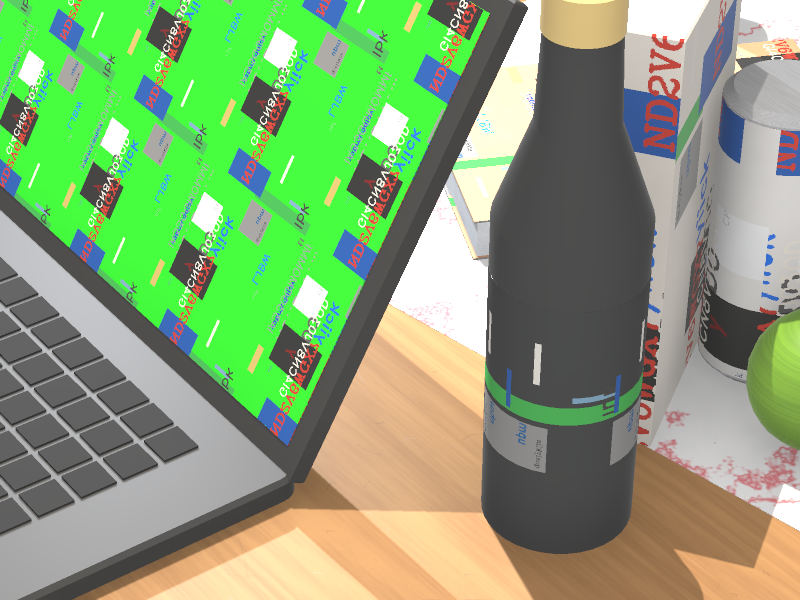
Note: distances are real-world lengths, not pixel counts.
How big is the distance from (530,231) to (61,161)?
11.97 inches

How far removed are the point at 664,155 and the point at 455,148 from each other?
79 mm

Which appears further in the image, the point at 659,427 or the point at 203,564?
the point at 659,427

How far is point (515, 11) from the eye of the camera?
827mm

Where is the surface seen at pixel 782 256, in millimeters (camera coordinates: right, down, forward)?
(156, -18, 902)

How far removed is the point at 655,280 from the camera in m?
0.86

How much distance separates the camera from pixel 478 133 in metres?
1.07

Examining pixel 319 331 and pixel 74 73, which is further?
pixel 74 73

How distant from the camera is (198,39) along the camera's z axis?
95.0 cm

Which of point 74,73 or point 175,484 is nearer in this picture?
point 175,484

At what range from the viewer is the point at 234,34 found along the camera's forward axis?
36.76 inches

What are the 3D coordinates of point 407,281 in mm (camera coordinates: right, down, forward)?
(3, -8, 1009)

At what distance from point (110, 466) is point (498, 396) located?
163 millimetres

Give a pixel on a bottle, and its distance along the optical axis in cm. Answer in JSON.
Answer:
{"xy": [568, 297], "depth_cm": 78.8}

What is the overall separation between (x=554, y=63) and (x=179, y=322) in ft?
0.81

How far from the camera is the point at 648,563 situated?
0.85 meters

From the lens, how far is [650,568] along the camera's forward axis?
85.1 centimetres

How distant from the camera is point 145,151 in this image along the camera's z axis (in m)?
0.96
